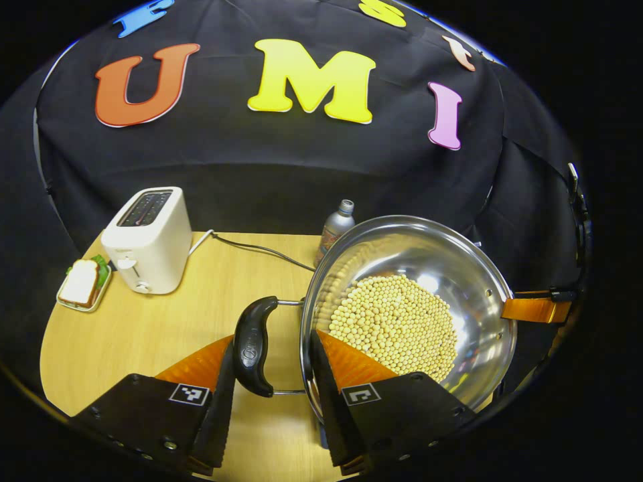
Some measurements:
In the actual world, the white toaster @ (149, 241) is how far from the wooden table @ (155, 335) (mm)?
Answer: approximately 185 millimetres
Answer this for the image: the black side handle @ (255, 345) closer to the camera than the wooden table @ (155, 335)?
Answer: yes
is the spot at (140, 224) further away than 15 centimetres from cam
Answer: yes
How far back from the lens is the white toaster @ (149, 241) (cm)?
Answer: approximately 25 centimetres
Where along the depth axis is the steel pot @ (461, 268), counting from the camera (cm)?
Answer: approximately 23 centimetres
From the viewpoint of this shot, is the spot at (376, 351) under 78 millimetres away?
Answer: no
